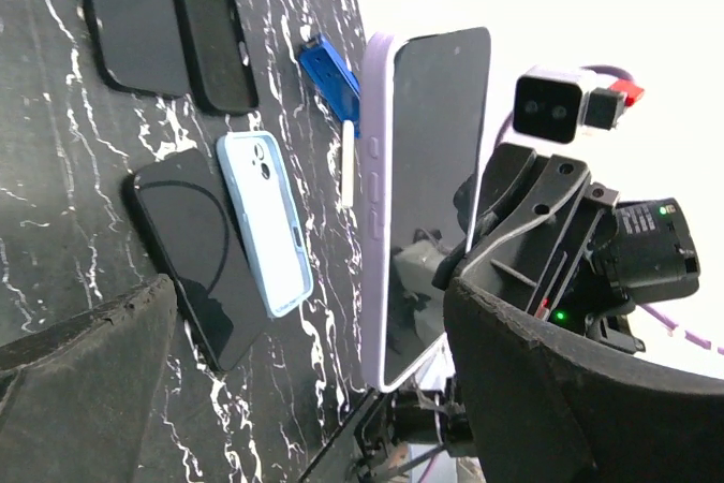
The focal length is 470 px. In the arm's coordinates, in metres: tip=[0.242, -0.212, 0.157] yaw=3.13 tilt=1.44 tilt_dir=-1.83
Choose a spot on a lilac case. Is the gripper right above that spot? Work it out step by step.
Lilac case: at (375, 122)
Where the gripper would land: (34, 327)
Offset right in the image ≈ -0.010 m (measured parallel to the ground, though from here the point appears right of the landing spot)
Offset up in the image ≈ 0.047 m
Image right, in the arm's axes = (cos(yaw), sin(yaw)) = (cos(3.13), sin(3.13)) = (-1.000, 0.012)
Image up, in the arm's axes = (-sin(yaw), cos(yaw)) = (-0.012, -1.000)
Move = offset right × image right + offset up × image up = -0.010 × (-1.000, 0.012) + 0.047 × (-0.012, -1.000) = (0.009, -0.047) m
New position = tip + move = (0.242, -0.212) + (0.009, -0.047) = (0.251, -0.259) m
Distance to move = √(0.009² + (-0.047)²) = 0.048 m
Lined up (within 0.02 m)? 0.048 ≥ 0.02, so no
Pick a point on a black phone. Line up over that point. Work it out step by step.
Black phone: at (180, 204)
Where the gripper would land: (34, 327)
Offset right in the image ≈ 0.069 m
Offset up in the image ≈ 0.093 m
Image right, in the arm's axes = (cos(yaw), sin(yaw)) = (cos(3.13), sin(3.13)) = (-1.000, 0.012)
Image up, in the arm's axes = (-sin(yaw), cos(yaw)) = (-0.012, -1.000)
Move = offset right × image right + offset up × image up = 0.069 × (-1.000, 0.012) + 0.093 × (-0.012, -1.000) = (-0.070, -0.092) m
New position = tip + move = (0.242, -0.212) + (-0.070, -0.092) = (0.172, -0.304) m
Distance to move = √((-0.070)² + (-0.092)²) = 0.116 m
Lined up before the move (within 0.02 m)? 0.116 ≥ 0.02, so no
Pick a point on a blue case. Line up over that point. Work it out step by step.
Blue case: at (325, 67)
Where the gripper would land: (34, 327)
Offset right in the image ≈ 0.240 m
Offset up in the image ≈ 0.342 m
Image right, in the arm's axes = (cos(yaw), sin(yaw)) = (cos(3.13), sin(3.13)) = (-1.000, 0.012)
Image up, in the arm's axes = (-sin(yaw), cos(yaw)) = (-0.012, -1.000)
Move = offset right × image right + offset up × image up = 0.240 × (-1.000, 0.012) + 0.342 × (-0.012, -1.000) = (-0.244, -0.339) m
New position = tip + move = (0.242, -0.212) + (-0.244, -0.339) = (-0.002, -0.551) m
Distance to move = √((-0.244)² + (-0.339)²) = 0.418 m
Lined up before the move (within 0.02 m)? 0.418 ≥ 0.02, so no
